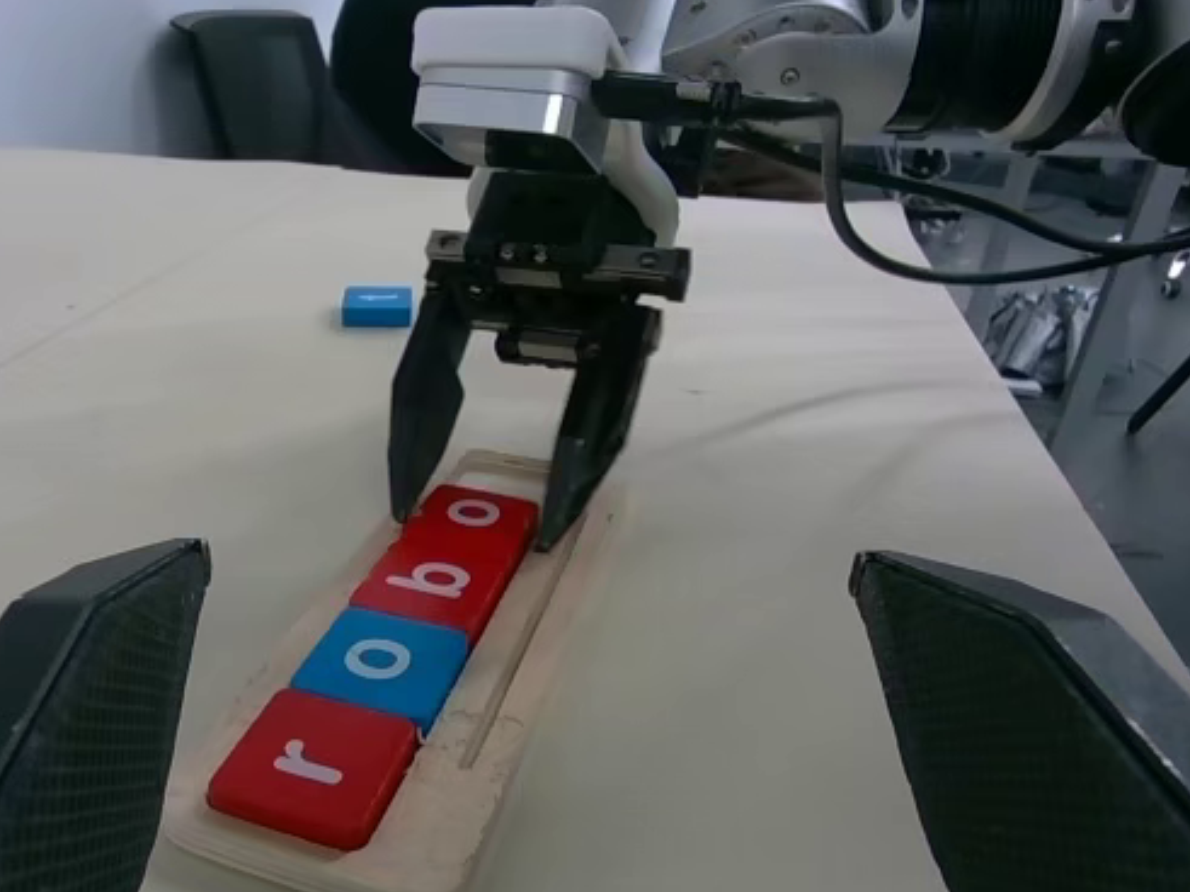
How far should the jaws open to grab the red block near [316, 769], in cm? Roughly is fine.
3 centimetres
